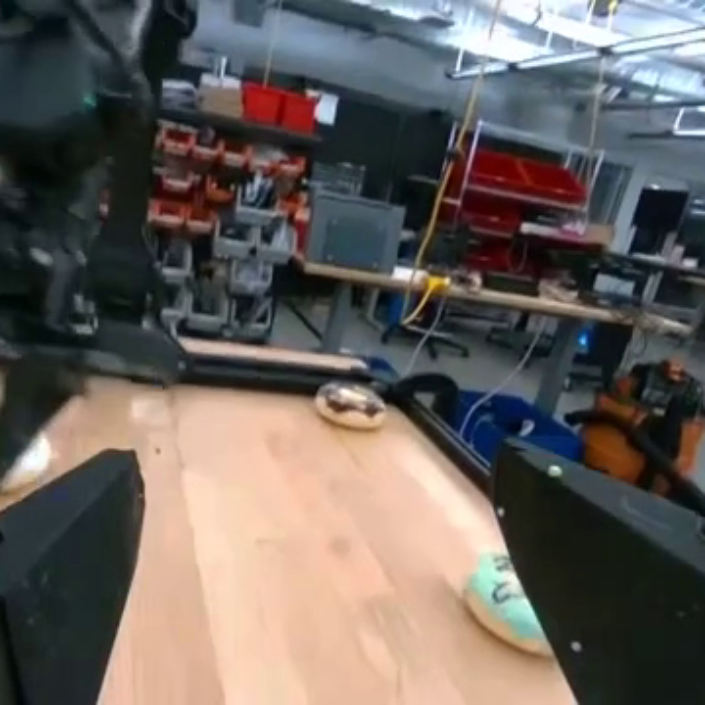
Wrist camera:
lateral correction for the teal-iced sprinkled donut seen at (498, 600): Right
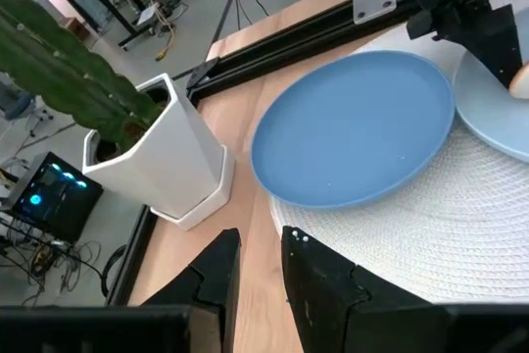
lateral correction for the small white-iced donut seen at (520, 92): Right
